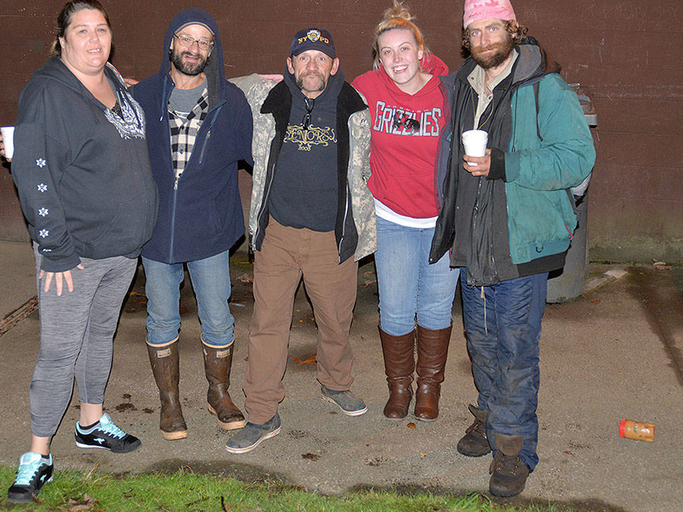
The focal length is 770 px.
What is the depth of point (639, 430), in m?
4.285
